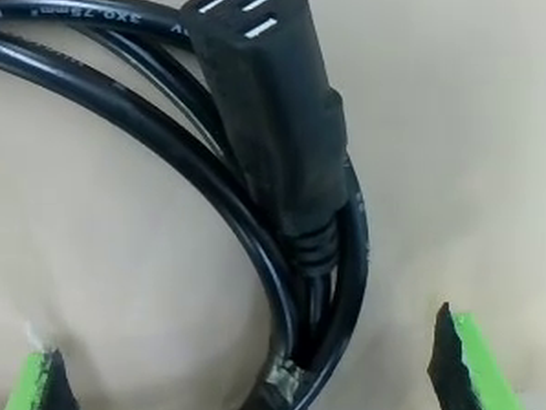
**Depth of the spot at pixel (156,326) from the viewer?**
It's roughly 158 millimetres from the lens.

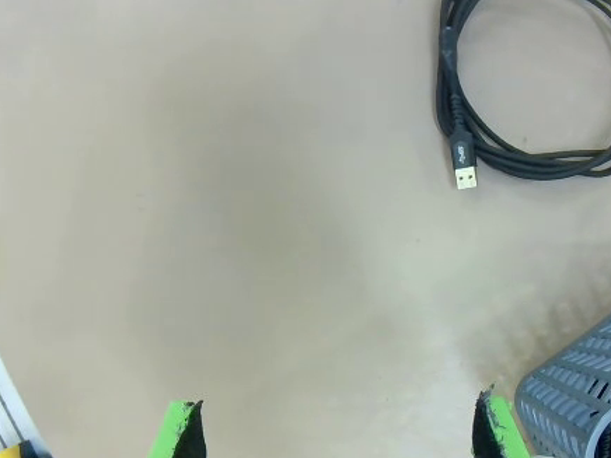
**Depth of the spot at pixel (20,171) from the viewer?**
It's roughly 331 millimetres from the lens.

